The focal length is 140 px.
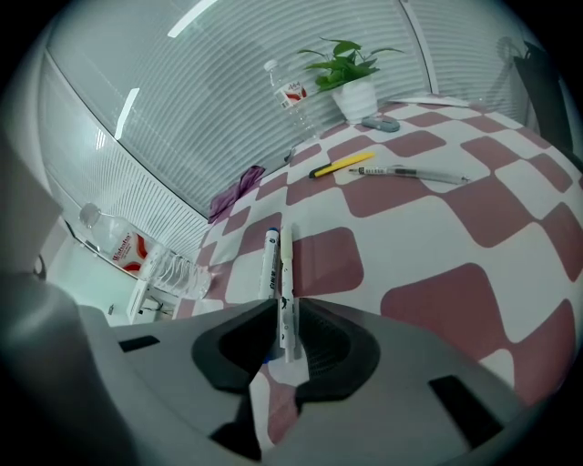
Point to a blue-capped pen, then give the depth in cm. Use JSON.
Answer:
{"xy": [271, 256], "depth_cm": 15.0}

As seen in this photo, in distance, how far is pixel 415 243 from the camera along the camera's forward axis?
0.284ft

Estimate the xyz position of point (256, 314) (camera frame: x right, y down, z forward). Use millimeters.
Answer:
(-21, 52, 76)

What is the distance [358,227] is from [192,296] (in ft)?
0.841

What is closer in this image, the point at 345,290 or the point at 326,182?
the point at 345,290

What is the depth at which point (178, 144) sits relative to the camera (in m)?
0.378

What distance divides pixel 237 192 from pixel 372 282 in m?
0.380

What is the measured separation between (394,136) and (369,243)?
20.7 cm

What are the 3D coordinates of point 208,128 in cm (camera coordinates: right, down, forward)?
(-27.8, -34.5, 35.8)

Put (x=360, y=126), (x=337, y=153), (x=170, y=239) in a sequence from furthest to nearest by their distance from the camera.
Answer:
(x=170, y=239) → (x=360, y=126) → (x=337, y=153)

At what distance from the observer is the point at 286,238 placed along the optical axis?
157 mm

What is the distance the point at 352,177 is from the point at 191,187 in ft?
2.116

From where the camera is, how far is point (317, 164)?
0.242 metres

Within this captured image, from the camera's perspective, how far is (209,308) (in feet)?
0.582

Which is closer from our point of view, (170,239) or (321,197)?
(321,197)

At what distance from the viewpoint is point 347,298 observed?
0.095 m

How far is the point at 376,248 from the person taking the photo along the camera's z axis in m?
0.104

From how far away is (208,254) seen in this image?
0.285 meters
